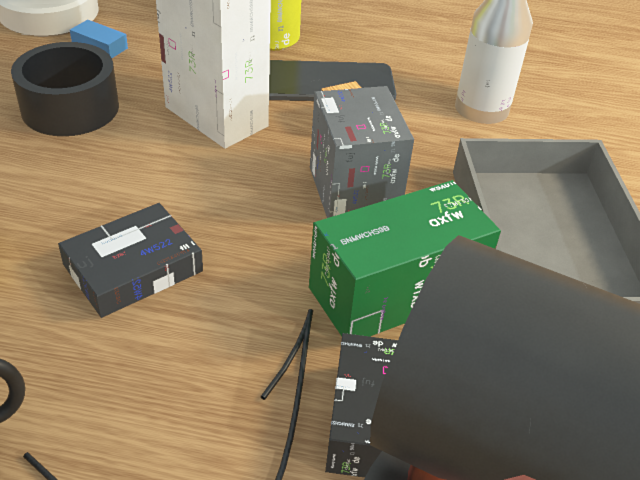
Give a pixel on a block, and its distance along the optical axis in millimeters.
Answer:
(100, 37), 871 millimeters

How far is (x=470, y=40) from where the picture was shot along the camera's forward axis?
0.785 metres

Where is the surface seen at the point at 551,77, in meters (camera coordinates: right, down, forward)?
(0.263, -0.185, 0.899)

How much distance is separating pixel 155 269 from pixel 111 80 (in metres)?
0.252

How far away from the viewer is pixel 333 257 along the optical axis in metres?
0.575

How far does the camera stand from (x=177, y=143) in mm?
770

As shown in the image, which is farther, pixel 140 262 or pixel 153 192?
pixel 153 192

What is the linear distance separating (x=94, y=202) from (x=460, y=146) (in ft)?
1.102

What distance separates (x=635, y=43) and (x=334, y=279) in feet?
1.971

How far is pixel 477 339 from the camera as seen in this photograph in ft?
0.808

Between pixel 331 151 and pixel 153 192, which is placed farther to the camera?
pixel 153 192

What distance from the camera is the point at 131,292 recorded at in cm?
60.8

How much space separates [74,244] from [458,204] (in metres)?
0.303

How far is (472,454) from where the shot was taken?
9.81 inches

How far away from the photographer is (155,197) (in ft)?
2.330

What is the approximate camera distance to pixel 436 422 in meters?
0.250

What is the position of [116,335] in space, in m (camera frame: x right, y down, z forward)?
(-0.153, 0.072, 0.594)

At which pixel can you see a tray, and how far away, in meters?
(557, 207), 0.728 meters

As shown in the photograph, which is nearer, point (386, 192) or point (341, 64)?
point (386, 192)
